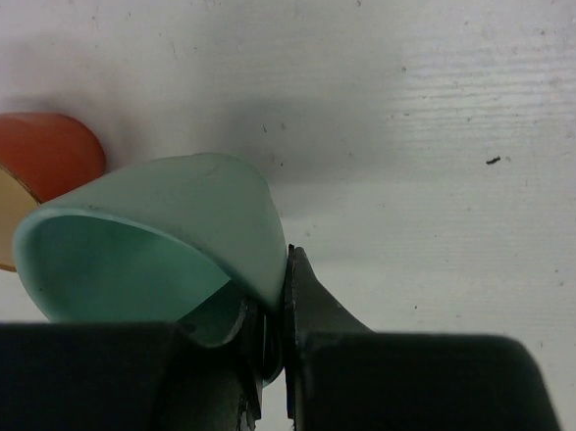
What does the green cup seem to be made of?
Probably plastic
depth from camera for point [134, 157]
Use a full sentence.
From where the picture was taken, point [134, 157] is about 190 millimeters away.
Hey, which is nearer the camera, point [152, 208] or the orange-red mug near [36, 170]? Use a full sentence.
In the comparison between point [152, 208] and the orange-red mug near [36, 170], the closer to the camera is point [152, 208].
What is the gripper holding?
The gripper is holding a pale green cup by its side.
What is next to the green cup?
An orange-red cup-like object is next to the green cup, at the left edge of the view.
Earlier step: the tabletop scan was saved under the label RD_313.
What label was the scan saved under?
RD_313
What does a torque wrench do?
A torque wrench tightens a bolt or nut to a chosen amount of turning force.
